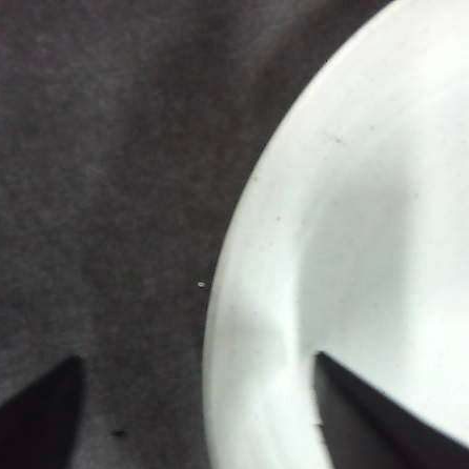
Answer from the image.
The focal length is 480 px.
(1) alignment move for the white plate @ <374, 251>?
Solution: Just 4.9 cm right and 2.4 cm up.
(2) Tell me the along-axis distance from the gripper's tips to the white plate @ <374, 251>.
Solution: Something like 2.2 cm.
